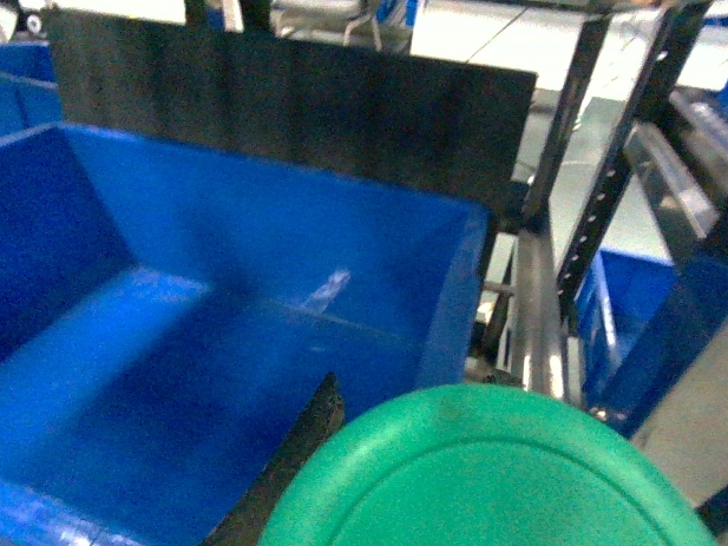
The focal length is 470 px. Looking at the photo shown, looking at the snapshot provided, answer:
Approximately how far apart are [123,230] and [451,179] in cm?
38.3

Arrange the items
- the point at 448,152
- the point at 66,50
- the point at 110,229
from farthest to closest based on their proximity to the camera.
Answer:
1. the point at 110,229
2. the point at 66,50
3. the point at 448,152

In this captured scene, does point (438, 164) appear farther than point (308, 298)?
No

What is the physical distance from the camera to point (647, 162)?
0.600 m

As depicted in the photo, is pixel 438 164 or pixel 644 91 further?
pixel 644 91

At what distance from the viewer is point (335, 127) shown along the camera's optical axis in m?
0.424

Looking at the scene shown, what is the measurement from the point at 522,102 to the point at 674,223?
0.213 metres

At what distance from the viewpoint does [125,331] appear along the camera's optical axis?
0.488m

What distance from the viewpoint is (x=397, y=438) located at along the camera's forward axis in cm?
10.2

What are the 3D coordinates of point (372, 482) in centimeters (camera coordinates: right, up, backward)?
(0.2, -4.3, -9.7)

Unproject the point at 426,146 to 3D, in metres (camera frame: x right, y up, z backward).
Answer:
(0.053, 0.108, -0.406)

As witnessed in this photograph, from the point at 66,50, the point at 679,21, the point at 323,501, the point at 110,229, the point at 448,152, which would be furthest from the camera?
the point at 679,21

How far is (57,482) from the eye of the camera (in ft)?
1.177

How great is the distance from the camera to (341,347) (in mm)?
484

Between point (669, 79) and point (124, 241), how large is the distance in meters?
0.778

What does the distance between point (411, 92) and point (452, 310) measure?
199 millimetres

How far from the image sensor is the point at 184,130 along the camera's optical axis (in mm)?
476

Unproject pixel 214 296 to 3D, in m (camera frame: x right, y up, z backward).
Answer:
(-0.170, -0.027, -0.539)

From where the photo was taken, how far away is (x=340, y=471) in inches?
3.77

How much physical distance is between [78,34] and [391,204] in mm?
350

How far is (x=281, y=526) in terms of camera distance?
0.090 meters

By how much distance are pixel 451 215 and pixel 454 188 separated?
0.026 metres

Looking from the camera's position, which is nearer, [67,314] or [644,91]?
[67,314]
